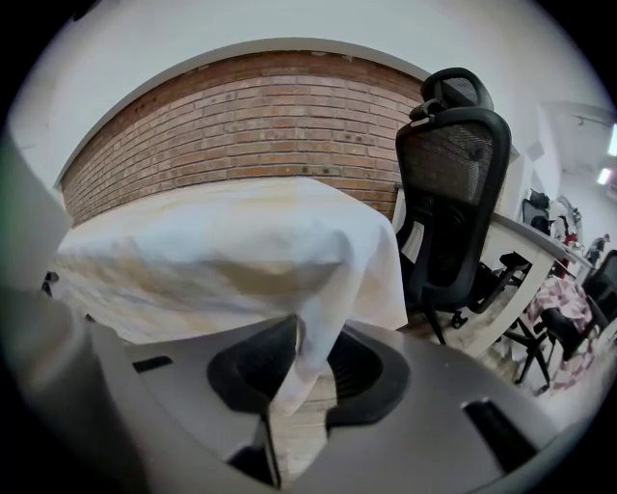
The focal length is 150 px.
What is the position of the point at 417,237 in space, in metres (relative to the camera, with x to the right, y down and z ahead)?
(0.442, -0.027, 0.515)

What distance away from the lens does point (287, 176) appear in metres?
0.738

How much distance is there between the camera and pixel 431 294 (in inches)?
18.41

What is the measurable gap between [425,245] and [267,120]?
931mm

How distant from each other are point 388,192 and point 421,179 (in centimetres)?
35.6

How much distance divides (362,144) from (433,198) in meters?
0.490

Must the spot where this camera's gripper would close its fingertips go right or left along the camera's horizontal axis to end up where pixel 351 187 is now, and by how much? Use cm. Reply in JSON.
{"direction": "right", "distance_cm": 24.7}

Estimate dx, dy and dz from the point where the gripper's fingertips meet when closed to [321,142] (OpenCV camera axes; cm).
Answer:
(6.9, -58.8, 56.5)

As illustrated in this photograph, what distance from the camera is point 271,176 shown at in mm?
730

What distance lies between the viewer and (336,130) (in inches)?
25.50

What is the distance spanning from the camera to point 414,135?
0.400m

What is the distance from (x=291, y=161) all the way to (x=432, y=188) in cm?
65.7

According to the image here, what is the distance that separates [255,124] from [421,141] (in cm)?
75.5

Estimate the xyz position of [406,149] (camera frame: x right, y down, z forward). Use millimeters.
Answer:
(409, -404, 485)

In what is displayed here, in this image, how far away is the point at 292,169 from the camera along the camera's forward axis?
725 mm

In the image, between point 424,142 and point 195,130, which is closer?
point 424,142

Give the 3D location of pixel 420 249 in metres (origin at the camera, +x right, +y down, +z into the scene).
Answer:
(0.442, 0.020, 0.498)

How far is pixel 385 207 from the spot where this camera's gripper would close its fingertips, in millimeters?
941

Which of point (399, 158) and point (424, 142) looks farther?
point (399, 158)

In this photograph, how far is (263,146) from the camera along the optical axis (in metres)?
0.658

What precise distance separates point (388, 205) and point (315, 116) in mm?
672

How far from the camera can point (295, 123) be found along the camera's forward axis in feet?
2.026

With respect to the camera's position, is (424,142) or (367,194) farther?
(367,194)

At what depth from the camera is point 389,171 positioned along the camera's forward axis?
0.755m
